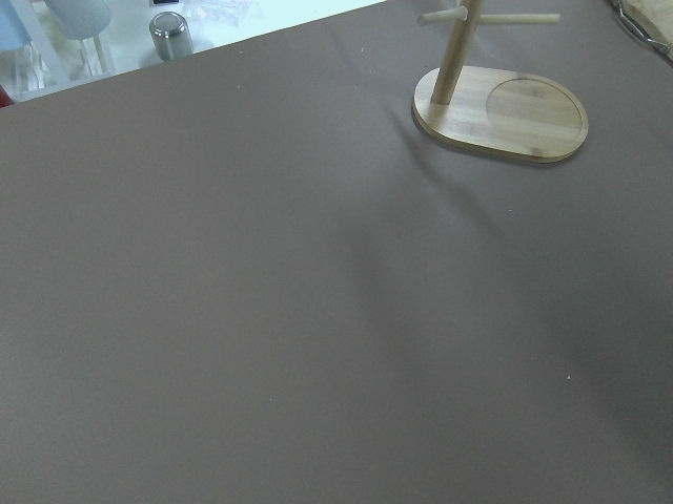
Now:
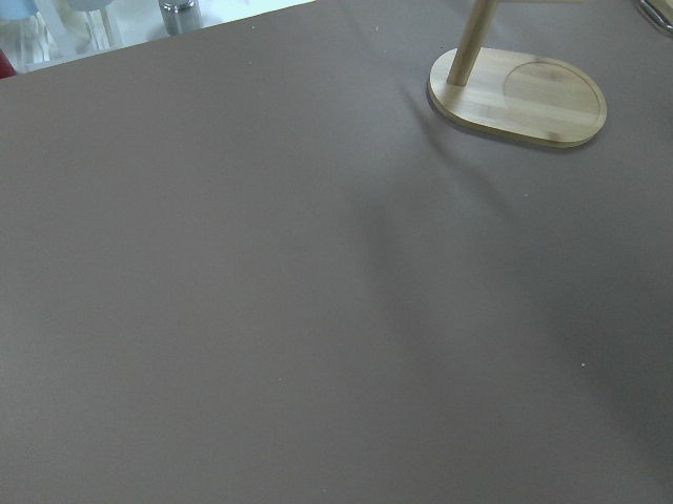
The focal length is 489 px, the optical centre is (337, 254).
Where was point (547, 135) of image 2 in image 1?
[530, 151]
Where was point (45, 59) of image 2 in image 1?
[40, 86]
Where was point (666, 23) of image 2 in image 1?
[646, 36]
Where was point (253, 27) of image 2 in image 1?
[242, 52]
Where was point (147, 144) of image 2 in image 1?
[139, 169]
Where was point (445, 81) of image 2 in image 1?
[429, 100]
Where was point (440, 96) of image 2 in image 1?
[424, 115]
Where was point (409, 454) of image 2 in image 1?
[398, 470]
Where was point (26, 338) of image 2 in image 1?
[23, 364]
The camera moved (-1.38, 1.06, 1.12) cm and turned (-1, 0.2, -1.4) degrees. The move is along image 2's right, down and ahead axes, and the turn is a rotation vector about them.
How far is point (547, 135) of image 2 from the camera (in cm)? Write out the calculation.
In image 1: (530, 151)
Lens distortion: small
Without the rotation = (530, 151) rotated by (1, -0.2, 1.4) degrees = (531, 147)
Parallax in x = 531 − 547 = -16 px
Pixels from centre = 531 − 337 = 194 px
Depth = (focal length × move right − pixels from centre × move ahead) ÷ parallax = (489 × (-1.38) − 194 × 1.12) ÷ (-16) = (-674.82 − 217.28) ÷ (-16) = -892.1 ÷ (-16) = 55.8 cm
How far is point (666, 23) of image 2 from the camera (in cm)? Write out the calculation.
In image 1: (646, 36)
Lens distortion: small
Without the rotation = (646, 36) rotated by (1, -0.2, 1.4) degrees = (651, 34)
Parallax in x = 651 − 666 = -15 px
Pixels from centre = 651 − 337 = 314 px
Depth = (focal length × move right − pixels from centre × move ahead) ÷ parallax = (489 × (-1.38) − 314 × 1.12) ÷ (-15) = (-674.82 − 351.68) ÷ (-15) = -1026.5 ÷ (-15) = 68.4 cm
